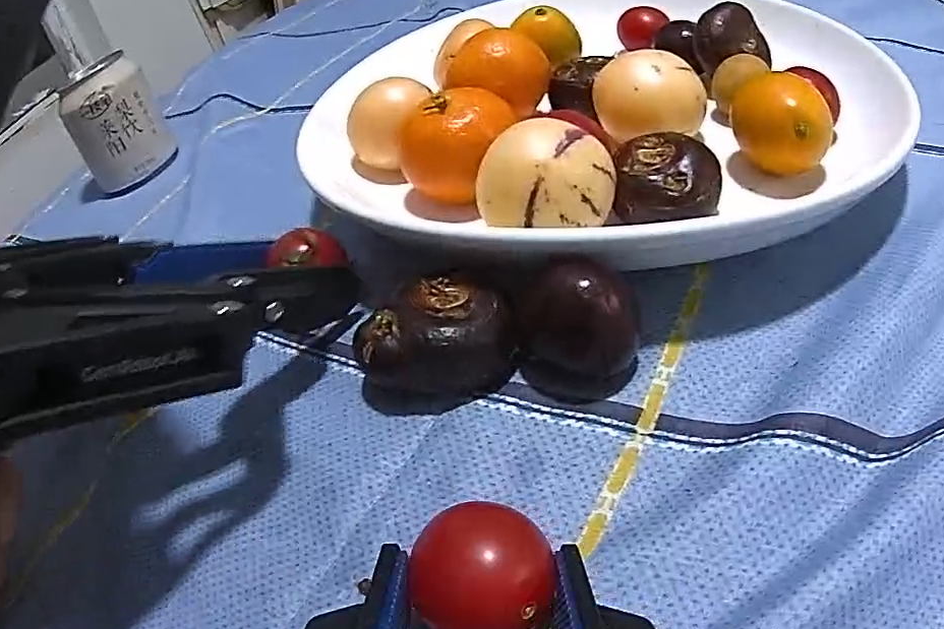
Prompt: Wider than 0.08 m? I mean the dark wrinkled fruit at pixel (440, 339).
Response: No.

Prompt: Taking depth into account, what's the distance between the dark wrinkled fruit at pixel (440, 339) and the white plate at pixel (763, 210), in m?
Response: 0.091 m.

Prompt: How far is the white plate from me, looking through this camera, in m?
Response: 0.143 m.

